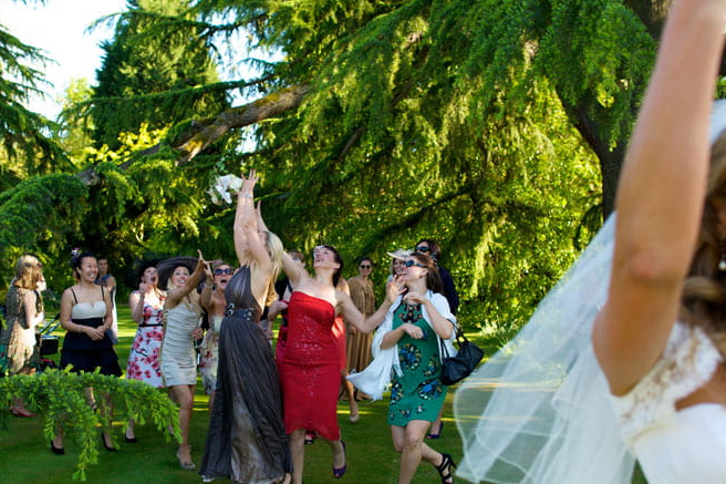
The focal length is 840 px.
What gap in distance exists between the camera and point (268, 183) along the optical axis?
1031cm

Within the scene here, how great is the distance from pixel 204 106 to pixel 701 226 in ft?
35.2

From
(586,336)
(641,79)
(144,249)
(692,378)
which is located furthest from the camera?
(144,249)

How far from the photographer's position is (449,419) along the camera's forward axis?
11.4 m

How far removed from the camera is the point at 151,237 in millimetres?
10320

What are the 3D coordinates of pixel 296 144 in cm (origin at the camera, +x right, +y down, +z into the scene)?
(-80, -116, 997)

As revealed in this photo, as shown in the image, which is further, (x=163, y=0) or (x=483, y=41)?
(x=163, y=0)

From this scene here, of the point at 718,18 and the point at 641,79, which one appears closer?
the point at 718,18

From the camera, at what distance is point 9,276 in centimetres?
630

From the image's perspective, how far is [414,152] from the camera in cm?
934

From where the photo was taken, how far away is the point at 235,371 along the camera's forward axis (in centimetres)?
714

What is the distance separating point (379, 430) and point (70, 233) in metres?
4.70

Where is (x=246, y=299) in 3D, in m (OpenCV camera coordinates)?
(-1.01, 0.50, 7.21)

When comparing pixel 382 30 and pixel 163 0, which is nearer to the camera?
pixel 382 30

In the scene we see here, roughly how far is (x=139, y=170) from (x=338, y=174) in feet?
8.06

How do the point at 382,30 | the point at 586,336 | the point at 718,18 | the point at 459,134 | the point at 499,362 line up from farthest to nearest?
the point at 459,134 > the point at 382,30 > the point at 499,362 > the point at 586,336 > the point at 718,18

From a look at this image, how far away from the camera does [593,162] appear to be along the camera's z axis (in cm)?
1444

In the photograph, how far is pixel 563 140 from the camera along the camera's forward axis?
1437 cm

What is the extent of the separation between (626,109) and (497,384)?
3.35 meters

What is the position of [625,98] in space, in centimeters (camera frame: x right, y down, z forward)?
(167, -92, 532)

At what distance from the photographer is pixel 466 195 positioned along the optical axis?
1044 centimetres

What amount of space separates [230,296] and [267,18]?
5574mm

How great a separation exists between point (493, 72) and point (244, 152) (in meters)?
5.97
